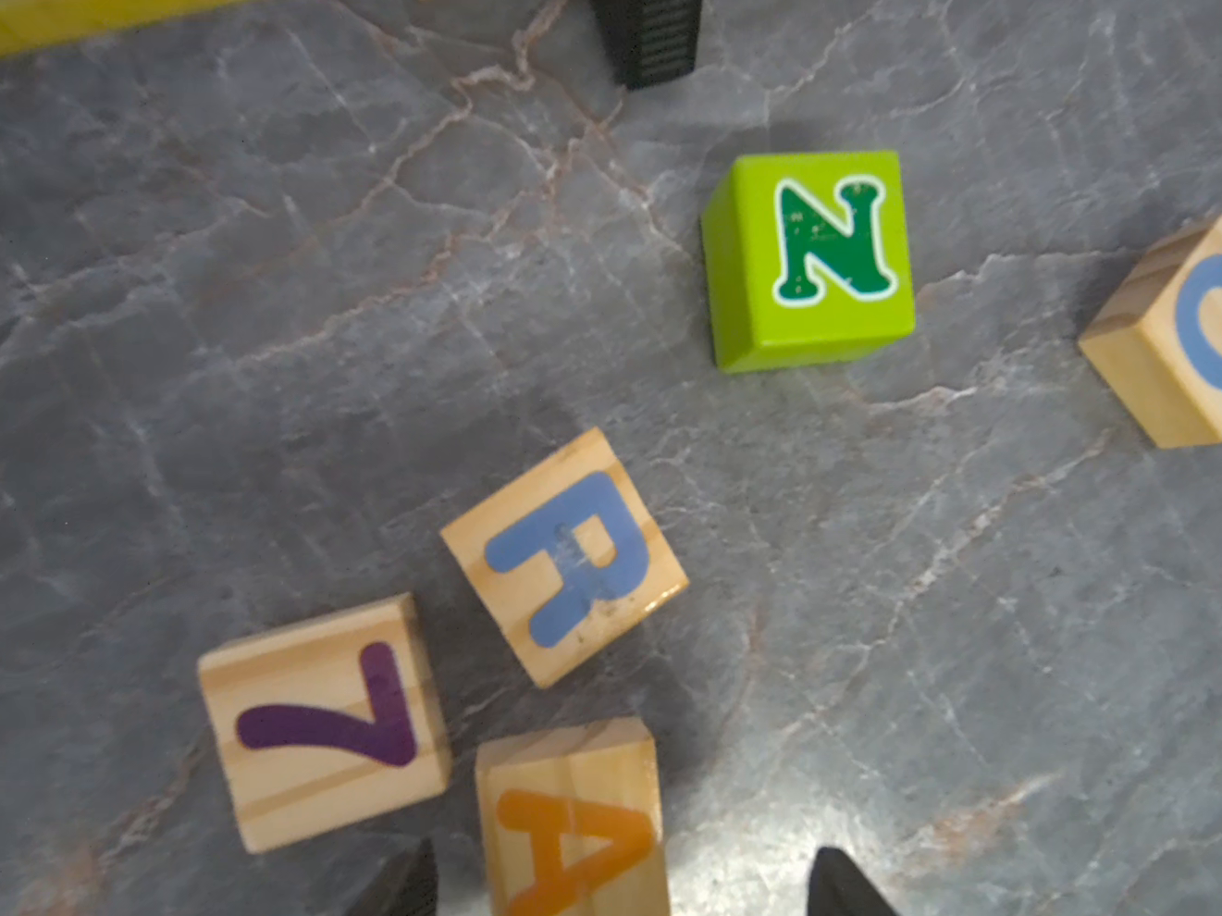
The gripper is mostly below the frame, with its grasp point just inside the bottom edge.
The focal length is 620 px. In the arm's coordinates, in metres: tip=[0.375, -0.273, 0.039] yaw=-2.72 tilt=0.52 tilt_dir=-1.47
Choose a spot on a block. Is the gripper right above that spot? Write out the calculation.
Block: pixel (1199, 329)
Going straight down, the gripper lands at: (595, 871)
Offset right in the picture ≈ 0.116 m
Offset up in the picture ≈ 0.088 m
Picture right, in the arm's axes = (cos(yaw), sin(yaw)) = (cos(-2.72), sin(-2.72)) = (-0.912, -0.409)
Picture up, in the arm's axes = (-sin(yaw), cos(yaw)) = (0.409, -0.912)
Move = offset right × picture right + offset up × picture up = 0.116 × (-0.912, -0.409) + 0.088 × (0.409, -0.912) = (-0.070, -0.128) m
Goal = tip + move = (0.375, -0.273) + (-0.070, -0.128) = (0.305, -0.401) m
Length of the move = √((-0.070)² + (-0.128)²) = 0.146 m
Lined up (within 0.02 m)? 0.146 ≥ 0.02, so no
